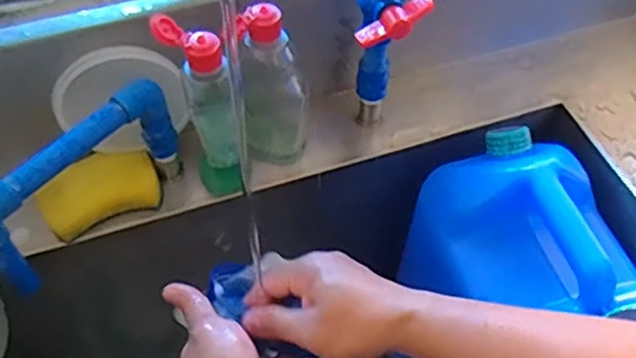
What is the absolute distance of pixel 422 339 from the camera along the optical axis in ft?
1.345

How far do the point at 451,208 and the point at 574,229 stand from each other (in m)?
0.110

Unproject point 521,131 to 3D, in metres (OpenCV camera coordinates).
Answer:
(0.184, -0.043, 0.586)

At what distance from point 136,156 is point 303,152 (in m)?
0.161

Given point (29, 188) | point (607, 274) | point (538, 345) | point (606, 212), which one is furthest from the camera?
point (606, 212)

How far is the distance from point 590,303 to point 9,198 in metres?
0.445

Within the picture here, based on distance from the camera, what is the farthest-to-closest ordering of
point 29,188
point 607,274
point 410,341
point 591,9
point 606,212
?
point 591,9 → point 606,212 → point 607,274 → point 29,188 → point 410,341

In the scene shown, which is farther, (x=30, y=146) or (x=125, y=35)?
(x=30, y=146)

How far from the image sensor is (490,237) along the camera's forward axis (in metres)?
0.576

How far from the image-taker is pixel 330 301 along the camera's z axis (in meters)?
0.438

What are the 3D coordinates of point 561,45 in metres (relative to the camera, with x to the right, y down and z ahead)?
(0.271, -0.149, 0.723)

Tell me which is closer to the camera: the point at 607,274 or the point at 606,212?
the point at 607,274

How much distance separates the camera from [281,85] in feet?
1.843

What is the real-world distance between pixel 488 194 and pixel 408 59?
0.193m

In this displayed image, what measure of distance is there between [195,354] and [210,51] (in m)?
0.223

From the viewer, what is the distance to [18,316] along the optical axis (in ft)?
2.554

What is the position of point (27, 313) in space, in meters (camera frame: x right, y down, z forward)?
(-0.357, 0.165, 0.786)

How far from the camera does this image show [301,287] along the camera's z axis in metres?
0.454

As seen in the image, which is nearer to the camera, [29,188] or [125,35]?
[29,188]

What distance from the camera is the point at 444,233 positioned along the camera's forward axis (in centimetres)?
58.9

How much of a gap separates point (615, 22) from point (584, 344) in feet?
1.752

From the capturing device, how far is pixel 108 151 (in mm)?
575

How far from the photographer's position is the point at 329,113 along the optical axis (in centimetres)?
65.5
